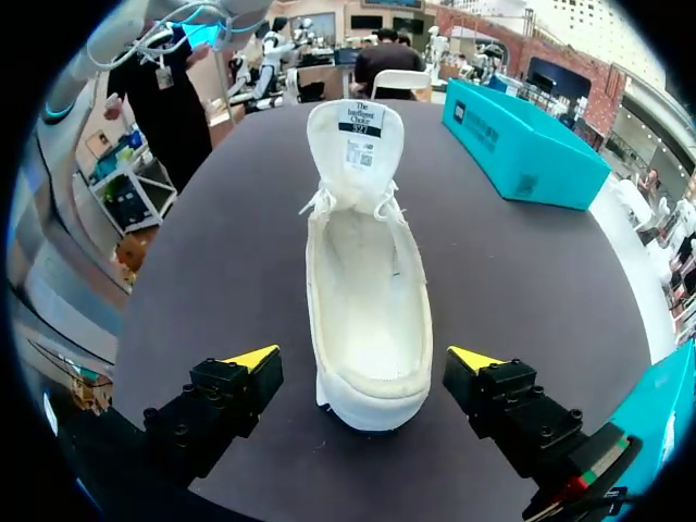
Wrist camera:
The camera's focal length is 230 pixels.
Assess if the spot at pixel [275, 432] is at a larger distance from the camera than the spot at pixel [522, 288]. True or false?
false
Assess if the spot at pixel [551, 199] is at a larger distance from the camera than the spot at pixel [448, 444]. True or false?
true
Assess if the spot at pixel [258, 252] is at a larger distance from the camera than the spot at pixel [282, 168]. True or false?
false
